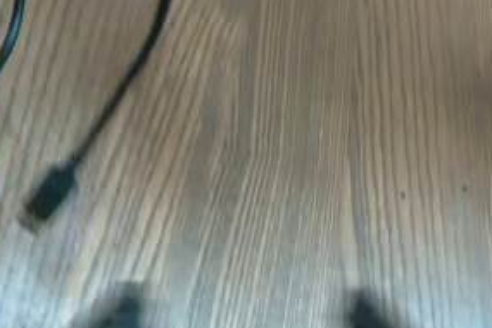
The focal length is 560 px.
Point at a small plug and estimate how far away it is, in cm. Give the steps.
Position in the image: (59, 182)
Opposite edges: (24, 225), (75, 164)
Span in the image = √((75 - 24)² + (225 - 164)²) = 80 px
Physical span ≈ 4.5 cm
Distance = focal length · physical span / span in the image = 560 · 4.5 / 80 = 31.5 cm
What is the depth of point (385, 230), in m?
0.389
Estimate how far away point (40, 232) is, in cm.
32.1
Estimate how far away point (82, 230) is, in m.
0.328
